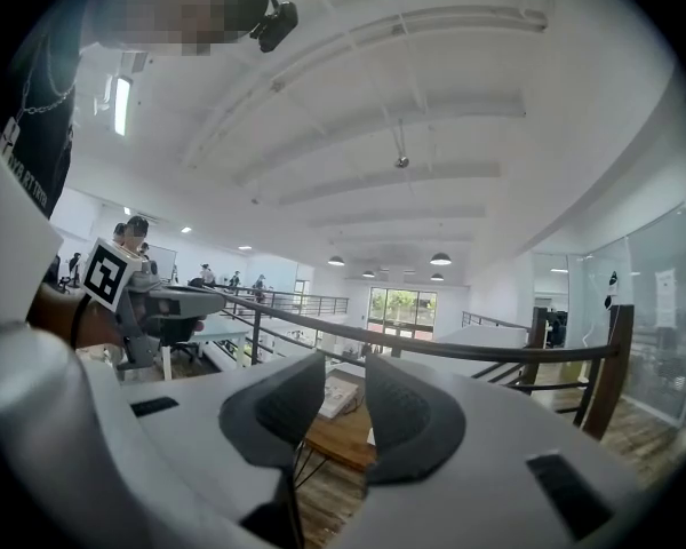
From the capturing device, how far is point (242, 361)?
1.59m

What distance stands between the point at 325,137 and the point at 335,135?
0.699 feet

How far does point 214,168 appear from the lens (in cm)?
340.6

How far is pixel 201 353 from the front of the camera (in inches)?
84.02

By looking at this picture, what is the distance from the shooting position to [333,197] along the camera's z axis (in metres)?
4.69

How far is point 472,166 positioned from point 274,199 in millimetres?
5498

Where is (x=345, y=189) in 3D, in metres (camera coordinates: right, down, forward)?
(0.069, -2.143, 4.052)

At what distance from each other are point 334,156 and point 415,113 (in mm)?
1805

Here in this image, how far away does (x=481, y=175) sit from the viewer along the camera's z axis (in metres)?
2.58

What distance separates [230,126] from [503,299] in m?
6.34

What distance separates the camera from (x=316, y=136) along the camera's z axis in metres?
2.59

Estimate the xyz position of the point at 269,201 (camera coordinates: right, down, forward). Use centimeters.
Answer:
(-243.2, -237.7, 515.6)

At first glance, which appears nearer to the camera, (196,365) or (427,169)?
(196,365)

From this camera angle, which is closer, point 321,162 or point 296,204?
point 321,162

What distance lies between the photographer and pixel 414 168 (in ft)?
10.31

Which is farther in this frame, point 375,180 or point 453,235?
point 453,235

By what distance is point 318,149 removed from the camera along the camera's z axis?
2621 mm

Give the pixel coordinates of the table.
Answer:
(341,437)
